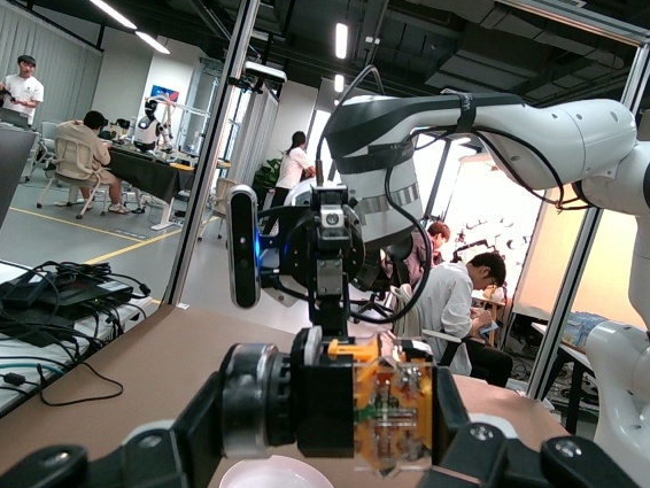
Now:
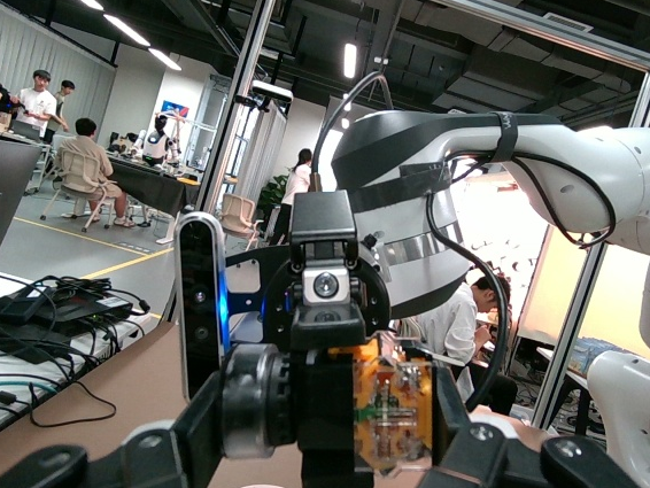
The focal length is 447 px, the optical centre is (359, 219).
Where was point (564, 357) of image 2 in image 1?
[557, 331]
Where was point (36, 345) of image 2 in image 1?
[40, 328]
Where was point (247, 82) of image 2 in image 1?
[239, 63]
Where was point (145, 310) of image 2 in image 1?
[145, 293]
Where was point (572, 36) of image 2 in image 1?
[565, 11]
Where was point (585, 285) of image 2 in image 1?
[578, 259]
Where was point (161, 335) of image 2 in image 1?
[162, 318]
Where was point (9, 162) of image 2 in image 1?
[5, 148]
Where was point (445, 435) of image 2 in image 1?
on the gripper
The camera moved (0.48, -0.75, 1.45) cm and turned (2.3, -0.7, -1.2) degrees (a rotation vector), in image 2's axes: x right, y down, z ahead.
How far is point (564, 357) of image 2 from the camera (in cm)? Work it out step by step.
Same point in image 1: (557, 331)
Lens distortion: small
Corrected for the turn = (557, 331) rotated by (-2.3, 0.7, 1.2) degrees = (563, 355)
Disparity in y = 355 − 357 = -2 px, too small to triangulate
Depth ≈ 142.7 cm
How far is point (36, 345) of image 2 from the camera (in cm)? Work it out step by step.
Same point in image 1: (40, 328)
Lens distortion: small
Corrected for the turn = (40, 328) rotated by (-2.3, 0.7, 1.2) degrees = (43, 339)
Disparity in x = 43 − 36 = 7 px, too small to triangulate
Depth ≈ 94.8 cm
